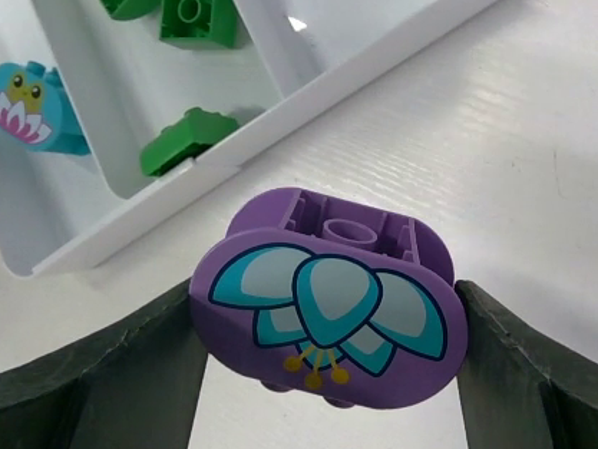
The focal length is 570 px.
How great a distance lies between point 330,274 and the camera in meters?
0.120

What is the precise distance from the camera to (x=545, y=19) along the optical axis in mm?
230

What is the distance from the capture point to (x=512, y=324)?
0.106 m

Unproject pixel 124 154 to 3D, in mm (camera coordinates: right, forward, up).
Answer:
(-92, 308, 37)

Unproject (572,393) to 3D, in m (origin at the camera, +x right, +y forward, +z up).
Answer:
(0.036, 0.072, -0.022)

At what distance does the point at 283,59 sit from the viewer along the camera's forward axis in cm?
27.3

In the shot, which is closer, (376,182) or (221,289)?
(221,289)

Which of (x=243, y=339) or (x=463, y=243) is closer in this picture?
(x=243, y=339)

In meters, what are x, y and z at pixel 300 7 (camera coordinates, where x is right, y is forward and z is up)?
(0.001, 0.276, 0.106)

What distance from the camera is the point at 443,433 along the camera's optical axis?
0.845 ft

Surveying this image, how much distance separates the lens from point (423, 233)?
0.478 ft

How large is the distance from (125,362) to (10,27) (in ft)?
1.126

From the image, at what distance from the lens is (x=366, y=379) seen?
0.404ft

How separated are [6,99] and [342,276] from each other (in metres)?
0.280

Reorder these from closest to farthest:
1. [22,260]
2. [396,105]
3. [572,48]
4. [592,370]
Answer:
[592,370] → [572,48] → [396,105] → [22,260]

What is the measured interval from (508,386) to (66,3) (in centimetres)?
32.9

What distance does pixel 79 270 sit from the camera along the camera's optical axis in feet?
1.120

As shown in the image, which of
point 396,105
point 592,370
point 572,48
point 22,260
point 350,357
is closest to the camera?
point 592,370

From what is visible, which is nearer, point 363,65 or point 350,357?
point 350,357

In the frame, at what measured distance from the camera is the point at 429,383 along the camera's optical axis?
0.398 feet

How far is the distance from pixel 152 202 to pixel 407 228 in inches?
6.88

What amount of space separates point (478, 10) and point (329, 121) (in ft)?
0.279
